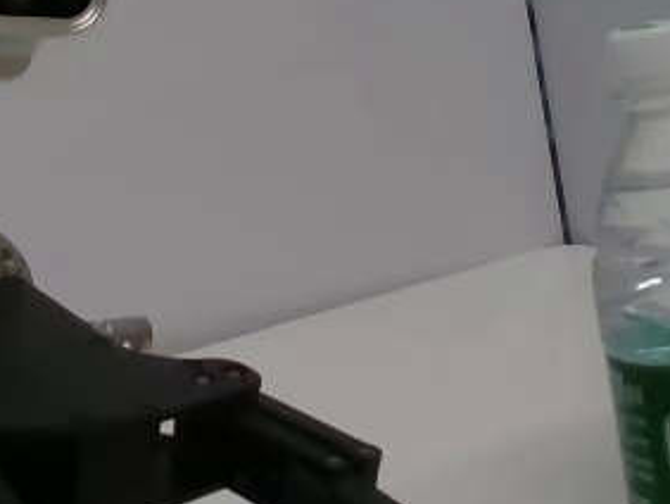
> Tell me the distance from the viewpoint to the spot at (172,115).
84.7 centimeters.
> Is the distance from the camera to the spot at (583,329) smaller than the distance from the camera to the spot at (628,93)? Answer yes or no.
No.
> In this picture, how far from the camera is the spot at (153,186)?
85.0 centimeters.
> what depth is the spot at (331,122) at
88.5 centimeters.
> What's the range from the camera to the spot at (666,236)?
42.5 centimeters.
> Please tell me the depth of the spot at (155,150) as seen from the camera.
84.7 centimeters.
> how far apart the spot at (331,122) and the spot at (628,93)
46.5 centimeters.
